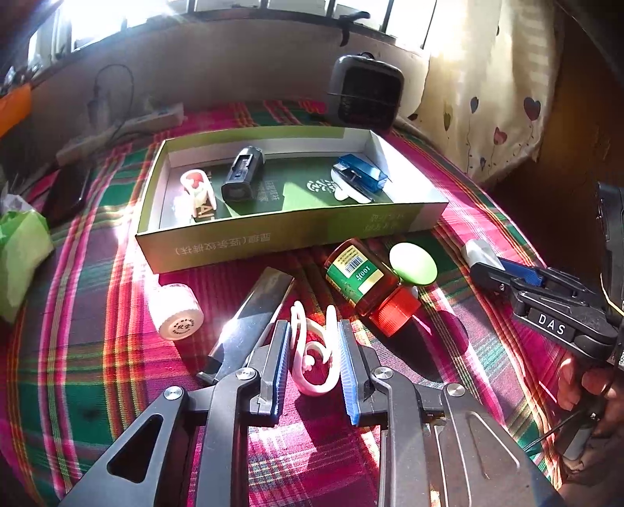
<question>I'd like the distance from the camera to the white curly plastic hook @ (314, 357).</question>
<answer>116 millimetres</answer>
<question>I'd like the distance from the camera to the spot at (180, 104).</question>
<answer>308 millimetres</answer>
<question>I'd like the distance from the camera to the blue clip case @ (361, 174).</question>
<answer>223 millimetres</answer>
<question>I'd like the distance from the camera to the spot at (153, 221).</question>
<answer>141 millimetres</answer>
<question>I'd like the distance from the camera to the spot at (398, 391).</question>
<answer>66 millimetres</answer>
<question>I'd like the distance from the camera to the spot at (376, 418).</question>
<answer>62 millimetres</answer>
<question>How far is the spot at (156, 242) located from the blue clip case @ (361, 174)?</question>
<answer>191 millimetres</answer>
